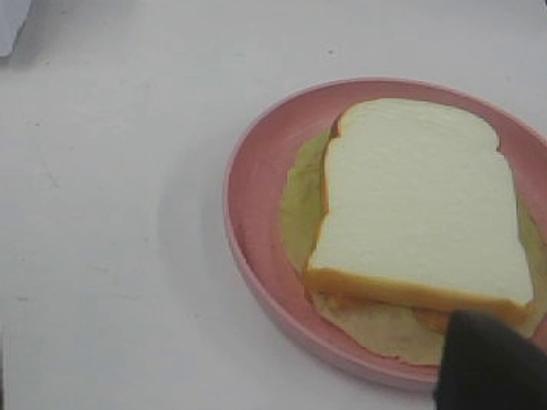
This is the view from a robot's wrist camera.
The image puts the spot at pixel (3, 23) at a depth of 19.0 in.
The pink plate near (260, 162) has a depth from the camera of 18.0 in.
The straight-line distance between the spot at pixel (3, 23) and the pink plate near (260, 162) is 7.5 in.
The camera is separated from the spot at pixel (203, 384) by 15.1 in.
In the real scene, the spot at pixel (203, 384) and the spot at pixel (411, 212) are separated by 5.4 in, point to point.
